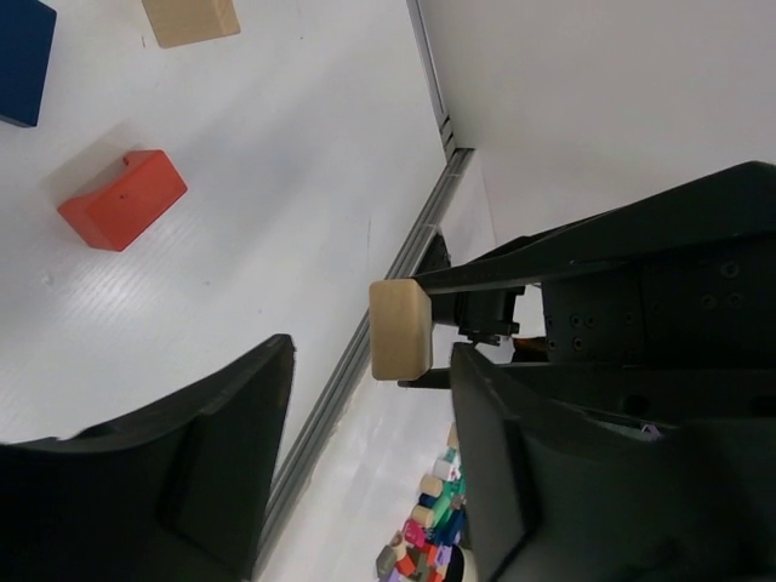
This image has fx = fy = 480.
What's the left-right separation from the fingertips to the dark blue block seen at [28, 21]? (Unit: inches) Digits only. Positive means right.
-6.6
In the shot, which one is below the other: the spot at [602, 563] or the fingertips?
the spot at [602, 563]
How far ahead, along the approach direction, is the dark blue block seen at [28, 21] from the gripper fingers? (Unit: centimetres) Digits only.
16.1
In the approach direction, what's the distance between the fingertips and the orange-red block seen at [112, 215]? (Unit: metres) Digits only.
0.114
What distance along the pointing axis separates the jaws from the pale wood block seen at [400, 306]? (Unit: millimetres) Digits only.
7
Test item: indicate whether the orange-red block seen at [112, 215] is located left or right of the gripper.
left
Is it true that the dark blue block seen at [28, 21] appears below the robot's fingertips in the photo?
no
